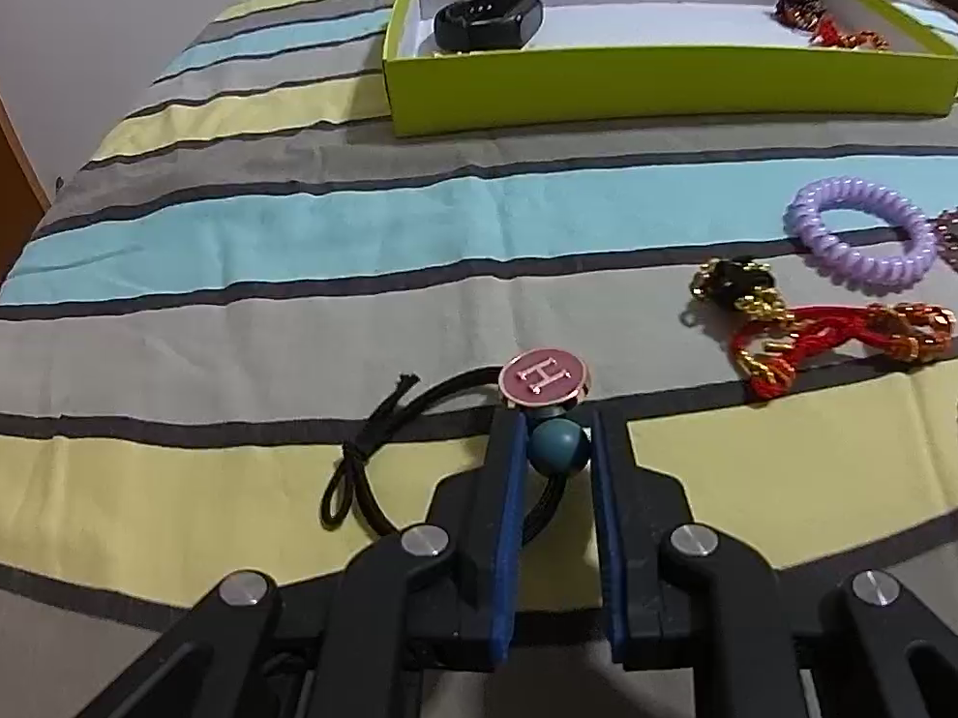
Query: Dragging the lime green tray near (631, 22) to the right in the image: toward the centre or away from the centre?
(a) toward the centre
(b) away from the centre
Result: b
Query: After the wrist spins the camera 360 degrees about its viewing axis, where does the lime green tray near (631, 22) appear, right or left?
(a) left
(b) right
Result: b
